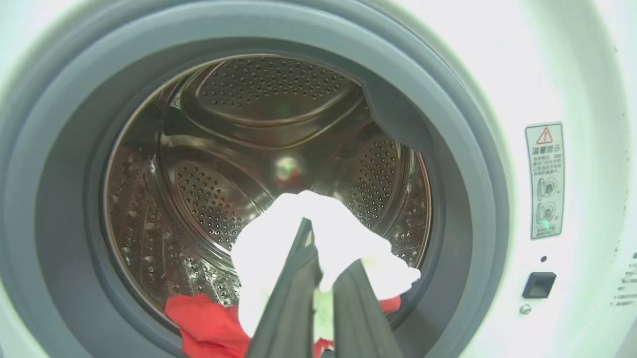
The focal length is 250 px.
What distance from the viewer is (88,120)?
0.510 feet

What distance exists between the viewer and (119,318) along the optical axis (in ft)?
0.625

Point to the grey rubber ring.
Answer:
[455,147]

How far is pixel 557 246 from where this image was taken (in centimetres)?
15.1

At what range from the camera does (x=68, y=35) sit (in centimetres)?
11.4

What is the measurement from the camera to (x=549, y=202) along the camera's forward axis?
0.143 m

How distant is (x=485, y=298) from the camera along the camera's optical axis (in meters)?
0.156

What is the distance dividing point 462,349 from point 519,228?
0.315 feet

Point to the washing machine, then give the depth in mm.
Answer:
(559, 71), 122 mm

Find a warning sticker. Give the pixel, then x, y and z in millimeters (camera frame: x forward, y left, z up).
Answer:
(544, 181), at (139, -132, -1)

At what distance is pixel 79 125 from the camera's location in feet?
0.495

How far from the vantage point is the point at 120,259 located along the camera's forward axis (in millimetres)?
216

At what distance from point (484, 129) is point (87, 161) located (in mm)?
260

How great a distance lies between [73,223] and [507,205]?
11.28 inches

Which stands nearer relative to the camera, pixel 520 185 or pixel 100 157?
pixel 520 185

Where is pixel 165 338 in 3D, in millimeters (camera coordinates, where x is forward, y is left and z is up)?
(210, 134, -140)

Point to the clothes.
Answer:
[281, 239]

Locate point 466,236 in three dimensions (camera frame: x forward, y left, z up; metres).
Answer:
(0.165, -0.100, -0.039)

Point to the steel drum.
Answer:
(260, 106)

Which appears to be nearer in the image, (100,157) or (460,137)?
(460,137)

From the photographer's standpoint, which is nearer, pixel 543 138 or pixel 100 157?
pixel 543 138

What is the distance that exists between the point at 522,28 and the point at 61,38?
219mm
